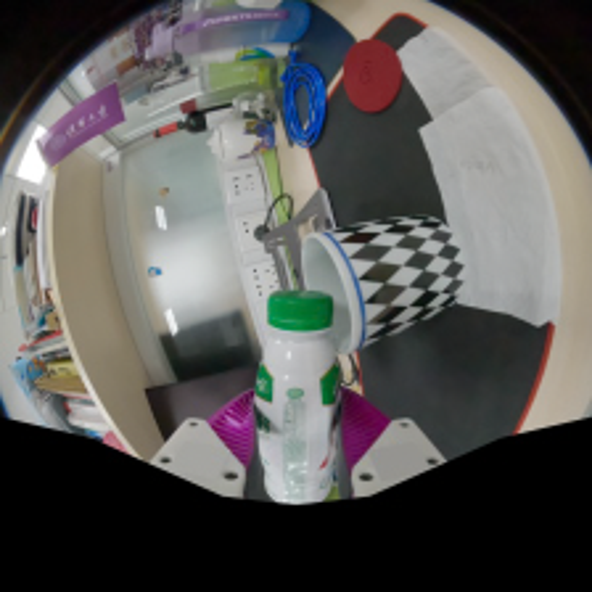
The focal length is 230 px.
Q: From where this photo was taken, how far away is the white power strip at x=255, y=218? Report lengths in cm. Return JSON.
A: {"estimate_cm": 49.9}
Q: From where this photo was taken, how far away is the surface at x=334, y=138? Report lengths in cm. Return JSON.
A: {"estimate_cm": 23.1}
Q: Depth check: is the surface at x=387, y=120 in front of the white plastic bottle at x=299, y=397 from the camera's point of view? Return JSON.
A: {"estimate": false}
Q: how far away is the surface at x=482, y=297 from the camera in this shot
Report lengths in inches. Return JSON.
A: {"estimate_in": 4.5}
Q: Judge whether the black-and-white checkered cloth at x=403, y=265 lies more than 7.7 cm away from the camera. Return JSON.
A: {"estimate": true}
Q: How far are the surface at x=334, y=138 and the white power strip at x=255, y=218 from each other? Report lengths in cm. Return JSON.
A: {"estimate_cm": 30.3}
